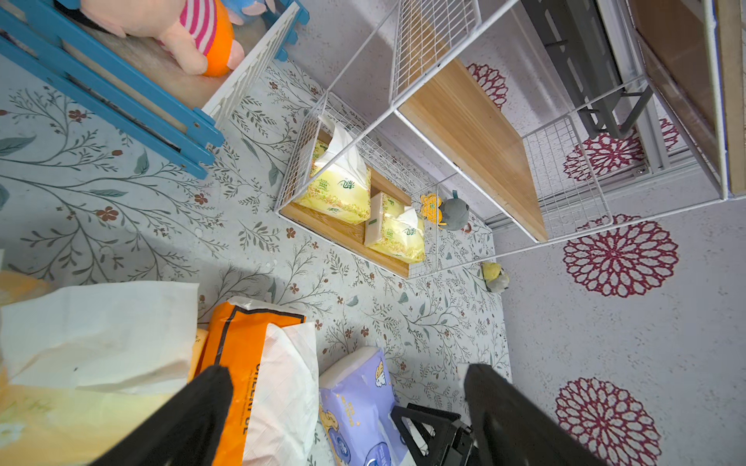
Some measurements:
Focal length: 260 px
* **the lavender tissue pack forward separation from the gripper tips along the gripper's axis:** 14.0 centimetres
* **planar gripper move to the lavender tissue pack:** 0.1 centimetres right, then 21.7 centimetres down
